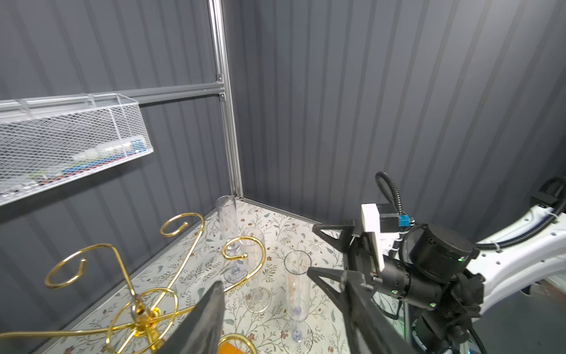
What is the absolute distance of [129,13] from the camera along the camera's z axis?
48.0 centimetres

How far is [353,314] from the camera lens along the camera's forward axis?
7.7cm

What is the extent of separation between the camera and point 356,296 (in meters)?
0.077

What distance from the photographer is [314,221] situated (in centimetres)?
79.5

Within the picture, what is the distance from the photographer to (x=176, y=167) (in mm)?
682

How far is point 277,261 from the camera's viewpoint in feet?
2.054

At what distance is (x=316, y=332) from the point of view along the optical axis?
0.461 meters

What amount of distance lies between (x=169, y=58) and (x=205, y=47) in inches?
6.07

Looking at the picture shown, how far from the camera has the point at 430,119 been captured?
1.759 ft

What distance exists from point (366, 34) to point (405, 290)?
56.4 centimetres

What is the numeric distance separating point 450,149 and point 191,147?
815 millimetres

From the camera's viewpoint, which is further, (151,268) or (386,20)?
(151,268)

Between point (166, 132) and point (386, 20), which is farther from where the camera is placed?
point (166, 132)

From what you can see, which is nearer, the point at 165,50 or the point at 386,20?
the point at 386,20

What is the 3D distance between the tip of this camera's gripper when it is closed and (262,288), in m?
0.521

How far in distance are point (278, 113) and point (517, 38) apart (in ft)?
1.984

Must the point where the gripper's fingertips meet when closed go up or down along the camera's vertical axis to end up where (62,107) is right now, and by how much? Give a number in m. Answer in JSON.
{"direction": "up", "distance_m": 0.182}

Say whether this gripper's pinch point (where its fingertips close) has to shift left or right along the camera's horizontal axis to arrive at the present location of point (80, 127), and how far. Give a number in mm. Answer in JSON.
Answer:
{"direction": "left", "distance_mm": 390}

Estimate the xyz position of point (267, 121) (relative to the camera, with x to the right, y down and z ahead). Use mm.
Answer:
(-62, -202, 771)

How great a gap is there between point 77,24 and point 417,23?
0.748 metres

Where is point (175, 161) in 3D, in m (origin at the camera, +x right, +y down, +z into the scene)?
(-0.368, -0.051, 0.675)

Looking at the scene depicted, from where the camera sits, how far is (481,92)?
0.472 metres

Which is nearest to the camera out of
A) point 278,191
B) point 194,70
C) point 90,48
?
point 90,48

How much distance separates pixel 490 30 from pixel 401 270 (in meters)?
0.520

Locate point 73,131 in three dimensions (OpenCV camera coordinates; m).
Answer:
(-0.399, -0.082, 0.376)

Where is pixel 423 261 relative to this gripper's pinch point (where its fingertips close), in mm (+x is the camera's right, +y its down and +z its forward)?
(210, 66, 201)

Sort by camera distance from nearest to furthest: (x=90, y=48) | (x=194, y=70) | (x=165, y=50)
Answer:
(x=90, y=48) < (x=165, y=50) < (x=194, y=70)
